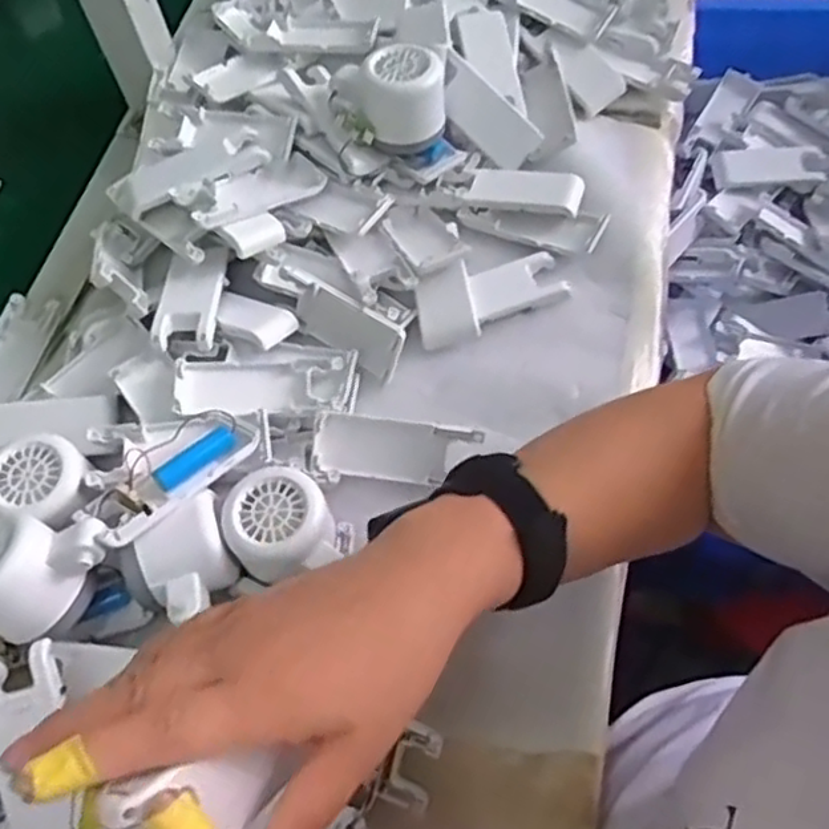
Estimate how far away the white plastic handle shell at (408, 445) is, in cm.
51.1
